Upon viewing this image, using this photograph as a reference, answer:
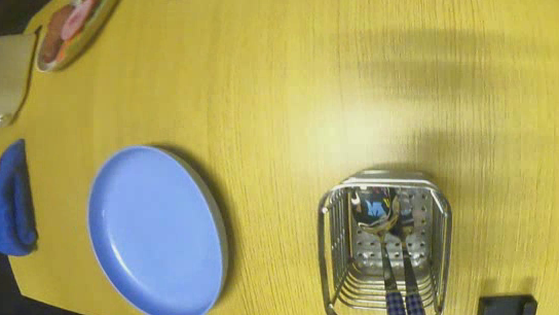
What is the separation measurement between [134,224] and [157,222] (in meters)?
0.039

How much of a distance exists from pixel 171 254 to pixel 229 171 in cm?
12.7

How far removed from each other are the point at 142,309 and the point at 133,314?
0.307ft

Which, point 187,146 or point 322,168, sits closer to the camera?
point 322,168

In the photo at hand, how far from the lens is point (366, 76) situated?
276 millimetres

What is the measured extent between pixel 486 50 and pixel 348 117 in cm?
13.6

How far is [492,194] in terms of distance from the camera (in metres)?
0.230

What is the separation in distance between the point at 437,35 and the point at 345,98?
0.101 metres

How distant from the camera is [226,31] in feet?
1.074

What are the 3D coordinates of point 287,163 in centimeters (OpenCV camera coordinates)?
(0.7, 0.6, 30.2)

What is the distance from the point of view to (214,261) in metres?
0.323

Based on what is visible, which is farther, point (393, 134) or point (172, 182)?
point (172, 182)

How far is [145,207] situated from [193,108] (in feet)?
0.426

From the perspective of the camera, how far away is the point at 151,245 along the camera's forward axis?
0.360 meters

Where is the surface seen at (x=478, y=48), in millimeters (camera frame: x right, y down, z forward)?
(152, -118, 240)

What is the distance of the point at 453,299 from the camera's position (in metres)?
0.241

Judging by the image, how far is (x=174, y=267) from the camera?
348 mm

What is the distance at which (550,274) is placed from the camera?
203 millimetres

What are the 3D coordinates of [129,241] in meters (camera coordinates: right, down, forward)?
(-0.186, 0.095, 0.369)

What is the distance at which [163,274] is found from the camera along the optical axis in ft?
1.161
